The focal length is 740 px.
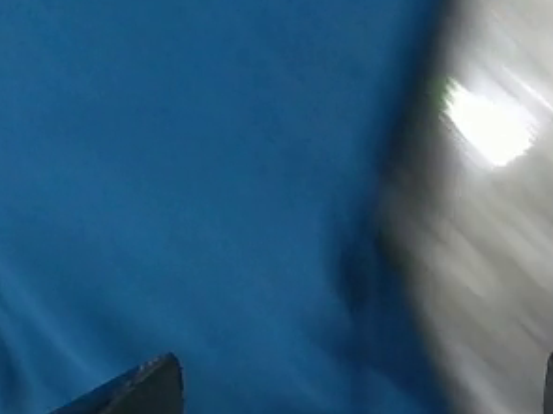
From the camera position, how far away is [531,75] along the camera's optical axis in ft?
0.43

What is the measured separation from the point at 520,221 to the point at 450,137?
0.071 ft

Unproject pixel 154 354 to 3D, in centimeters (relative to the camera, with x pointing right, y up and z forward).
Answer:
(-3.4, -4.2, 21.3)

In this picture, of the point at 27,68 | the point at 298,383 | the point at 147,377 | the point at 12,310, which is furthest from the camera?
the point at 12,310

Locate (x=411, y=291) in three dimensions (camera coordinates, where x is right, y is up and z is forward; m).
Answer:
(0.030, -0.019, 0.162)

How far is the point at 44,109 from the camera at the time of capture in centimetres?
22.0

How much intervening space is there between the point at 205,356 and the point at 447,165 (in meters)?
0.09

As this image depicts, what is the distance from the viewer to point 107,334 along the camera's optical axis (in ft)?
0.73

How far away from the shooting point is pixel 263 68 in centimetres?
16.4

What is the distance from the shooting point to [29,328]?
0.25 m

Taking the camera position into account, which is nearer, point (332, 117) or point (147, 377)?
point (147, 377)

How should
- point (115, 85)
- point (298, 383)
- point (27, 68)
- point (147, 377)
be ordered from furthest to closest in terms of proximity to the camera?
point (27, 68) > point (115, 85) > point (298, 383) > point (147, 377)

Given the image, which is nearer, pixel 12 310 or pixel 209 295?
pixel 209 295

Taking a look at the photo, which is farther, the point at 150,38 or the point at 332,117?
the point at 150,38

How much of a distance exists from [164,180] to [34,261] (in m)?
0.07

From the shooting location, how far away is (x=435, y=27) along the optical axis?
141 mm

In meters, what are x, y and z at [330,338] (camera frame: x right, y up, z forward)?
(0.013, -0.030, 0.169)

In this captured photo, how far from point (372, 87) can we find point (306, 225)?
3.6cm

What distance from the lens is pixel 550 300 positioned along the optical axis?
0.461 ft

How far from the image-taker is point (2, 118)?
233mm

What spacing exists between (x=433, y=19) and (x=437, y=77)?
0.01m

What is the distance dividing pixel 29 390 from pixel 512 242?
0.642 feet

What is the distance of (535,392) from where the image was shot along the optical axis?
0.15 m
